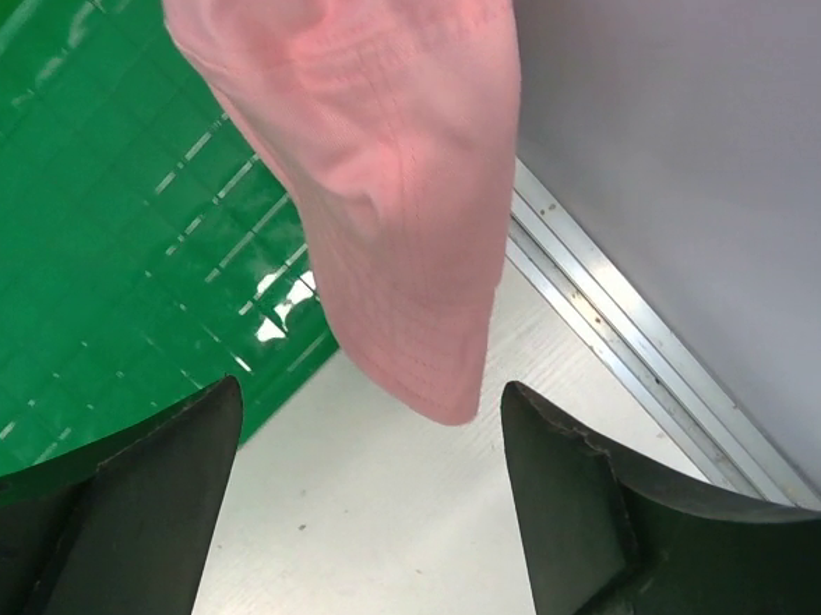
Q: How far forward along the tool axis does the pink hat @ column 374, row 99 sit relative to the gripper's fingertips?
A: 6.2 cm
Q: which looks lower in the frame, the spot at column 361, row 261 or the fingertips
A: the fingertips
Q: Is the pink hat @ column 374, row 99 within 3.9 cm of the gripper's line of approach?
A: no
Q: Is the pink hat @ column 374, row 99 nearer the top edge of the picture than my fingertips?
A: yes
